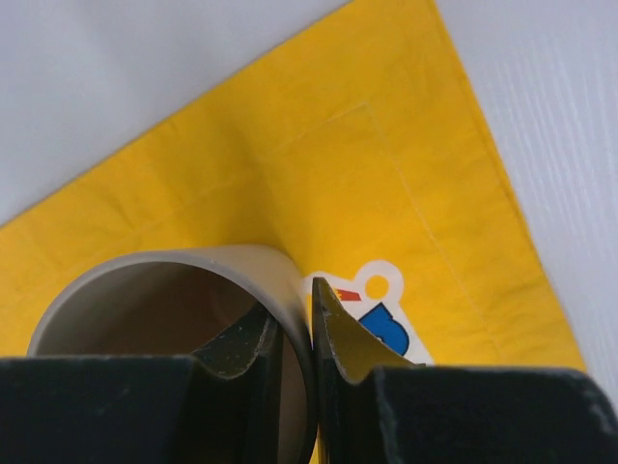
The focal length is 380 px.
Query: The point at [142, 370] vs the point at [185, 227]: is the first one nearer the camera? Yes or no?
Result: Yes.
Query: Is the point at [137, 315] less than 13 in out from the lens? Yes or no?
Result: Yes.
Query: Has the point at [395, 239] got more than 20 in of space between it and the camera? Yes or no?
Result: No.
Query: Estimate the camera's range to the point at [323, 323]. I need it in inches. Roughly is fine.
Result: 4 in.
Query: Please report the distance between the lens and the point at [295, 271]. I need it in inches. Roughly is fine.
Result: 9 in.
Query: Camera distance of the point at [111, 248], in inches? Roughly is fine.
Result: 9 in.
